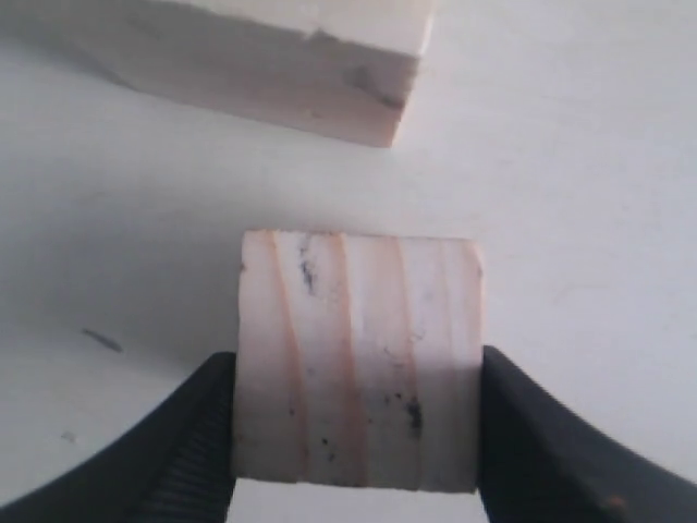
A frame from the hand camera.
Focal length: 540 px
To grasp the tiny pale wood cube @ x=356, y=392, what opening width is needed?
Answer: Probably around 1.8 in.
